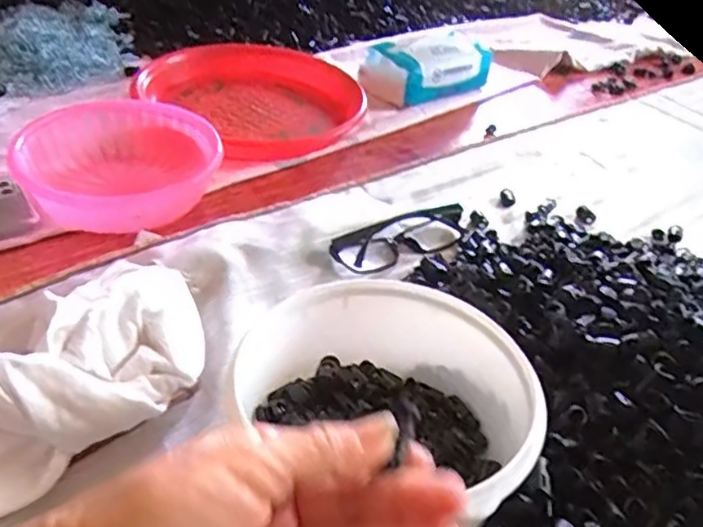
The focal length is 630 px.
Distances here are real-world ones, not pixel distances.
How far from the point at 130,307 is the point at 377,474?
218mm

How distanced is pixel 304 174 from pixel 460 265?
0.744 feet

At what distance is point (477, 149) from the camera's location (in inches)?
28.56

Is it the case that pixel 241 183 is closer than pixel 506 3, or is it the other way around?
pixel 241 183

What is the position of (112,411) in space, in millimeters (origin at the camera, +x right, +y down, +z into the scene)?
(-130, 80, 340)

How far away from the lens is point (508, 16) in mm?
1177

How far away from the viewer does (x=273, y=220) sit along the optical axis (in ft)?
1.850

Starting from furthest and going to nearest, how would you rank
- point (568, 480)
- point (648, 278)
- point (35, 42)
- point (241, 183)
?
point (35, 42)
point (241, 183)
point (648, 278)
point (568, 480)

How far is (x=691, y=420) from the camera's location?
1.093 feet

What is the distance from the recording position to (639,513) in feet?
1.019

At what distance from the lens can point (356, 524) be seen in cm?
22.7

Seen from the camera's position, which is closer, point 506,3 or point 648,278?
point 648,278

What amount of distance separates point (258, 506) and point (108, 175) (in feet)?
1.694

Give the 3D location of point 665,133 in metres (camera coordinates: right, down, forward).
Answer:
(0.404, -0.167, 0.809)

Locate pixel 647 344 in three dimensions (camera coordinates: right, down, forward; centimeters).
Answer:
(17.4, 4.8, 36.9)

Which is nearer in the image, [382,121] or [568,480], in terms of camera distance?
[568,480]

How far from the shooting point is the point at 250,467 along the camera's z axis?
0.204 m

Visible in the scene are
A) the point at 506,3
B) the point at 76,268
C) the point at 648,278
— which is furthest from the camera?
the point at 506,3

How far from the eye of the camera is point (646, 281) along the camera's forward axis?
427mm

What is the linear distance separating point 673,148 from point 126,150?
0.643 meters

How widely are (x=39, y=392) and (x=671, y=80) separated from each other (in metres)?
1.000

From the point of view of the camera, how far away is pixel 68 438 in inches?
13.29

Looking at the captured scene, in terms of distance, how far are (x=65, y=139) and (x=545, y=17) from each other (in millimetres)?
912
